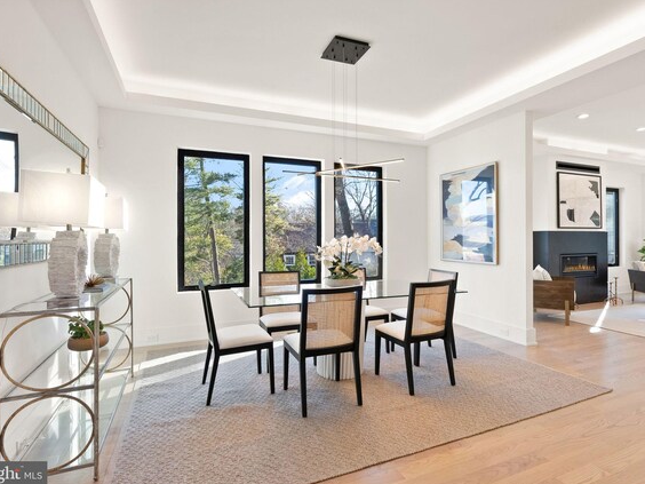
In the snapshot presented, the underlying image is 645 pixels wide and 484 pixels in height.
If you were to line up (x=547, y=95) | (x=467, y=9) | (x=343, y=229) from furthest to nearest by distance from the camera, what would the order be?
(x=343, y=229)
(x=547, y=95)
(x=467, y=9)

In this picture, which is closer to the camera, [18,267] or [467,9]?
[18,267]

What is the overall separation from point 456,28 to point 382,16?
25.5 inches

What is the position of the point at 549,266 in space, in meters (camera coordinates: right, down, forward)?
(4.02, 0.43, 6.32)

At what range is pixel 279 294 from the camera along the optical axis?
3.29 metres

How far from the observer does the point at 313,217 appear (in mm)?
5179

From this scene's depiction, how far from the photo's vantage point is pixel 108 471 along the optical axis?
201 cm

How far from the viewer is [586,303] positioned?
21.9ft

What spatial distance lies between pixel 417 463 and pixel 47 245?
271 centimetres

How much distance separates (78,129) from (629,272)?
29.7 ft

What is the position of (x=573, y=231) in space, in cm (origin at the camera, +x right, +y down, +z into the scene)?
(461, -19, 655)

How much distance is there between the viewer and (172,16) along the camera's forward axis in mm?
2827

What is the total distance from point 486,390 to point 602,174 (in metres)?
6.24

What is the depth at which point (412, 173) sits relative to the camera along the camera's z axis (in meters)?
5.74

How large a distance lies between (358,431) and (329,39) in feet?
10.0

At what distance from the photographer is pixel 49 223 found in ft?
6.10

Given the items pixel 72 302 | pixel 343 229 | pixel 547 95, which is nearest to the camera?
pixel 72 302

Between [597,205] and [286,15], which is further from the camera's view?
[597,205]

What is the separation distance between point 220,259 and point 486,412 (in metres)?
3.40

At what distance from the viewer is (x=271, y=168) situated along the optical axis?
4964 mm

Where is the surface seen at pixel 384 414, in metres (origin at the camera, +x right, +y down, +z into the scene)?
(0.44, 1.21, 2.54)

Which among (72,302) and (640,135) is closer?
(72,302)

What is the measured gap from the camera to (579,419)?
8.04ft
